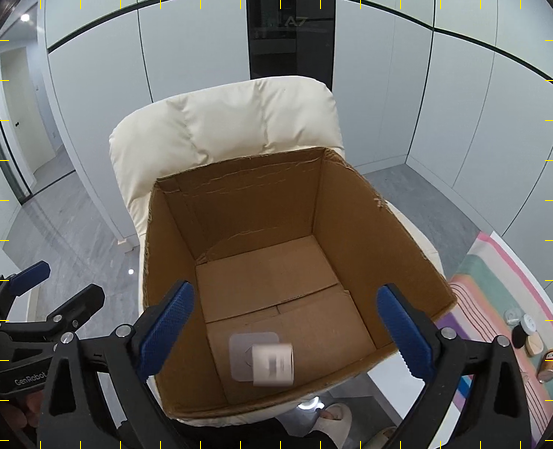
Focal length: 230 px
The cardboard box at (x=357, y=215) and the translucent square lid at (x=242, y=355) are 10.5 inches apart.
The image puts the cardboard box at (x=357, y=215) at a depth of 12.2 inches.
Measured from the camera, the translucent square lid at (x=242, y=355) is 11.8 inches away.
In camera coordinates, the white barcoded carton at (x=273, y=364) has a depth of 10.0 inches.
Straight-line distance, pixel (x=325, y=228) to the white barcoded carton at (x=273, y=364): 10.4 inches.
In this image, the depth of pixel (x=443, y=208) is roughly 44.3 inches.
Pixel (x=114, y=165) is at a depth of 13.8 inches.
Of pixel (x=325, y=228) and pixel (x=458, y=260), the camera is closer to pixel (x=325, y=228).
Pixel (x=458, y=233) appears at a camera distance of 38.9 inches.
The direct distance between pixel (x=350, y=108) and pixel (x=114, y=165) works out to 40.7 inches.
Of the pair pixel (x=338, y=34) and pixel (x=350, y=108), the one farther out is pixel (x=350, y=108).
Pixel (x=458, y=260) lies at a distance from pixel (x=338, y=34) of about 47.2 inches.
